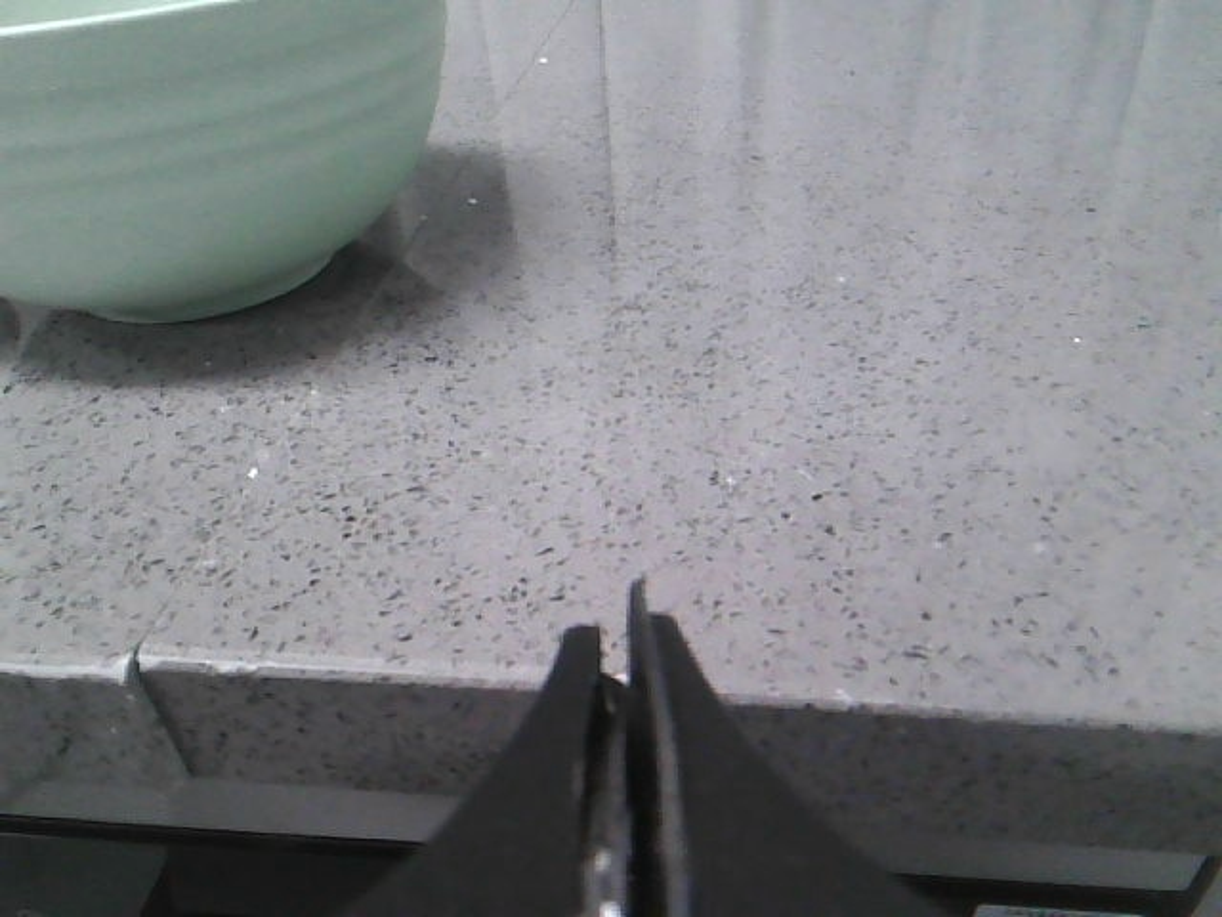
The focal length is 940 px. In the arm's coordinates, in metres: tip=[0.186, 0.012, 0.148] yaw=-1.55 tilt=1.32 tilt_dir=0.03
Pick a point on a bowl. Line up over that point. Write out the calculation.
Bowl: pixel (212, 165)
Where the gripper would land: (648, 892)
Error right in the image ~ -0.097 m
Error up in the image ~ 0.151 m
Image right, in the arm's axes = (cos(yaw), sin(yaw)) = (cos(-1.55), sin(-1.55)) = (0.021, -1.000)
Image up, in the arm's axes = (-sin(yaw), cos(yaw)) = (1.000, 0.021)
Move = error right * image right + error up * image up = -0.097 * (0.021, -1.000) + 0.151 * (1.000, 0.021) = (0.149, 0.100) m
Goal = tip + move = (0.186, 0.012) + (0.149, 0.100) = (0.335, 0.112) m
Distance to move = sqrt(0.149**2 + 0.100**2) = 0.179 m
Lined up already (within 0.02 m)? 0.179 >= 0.02, so no
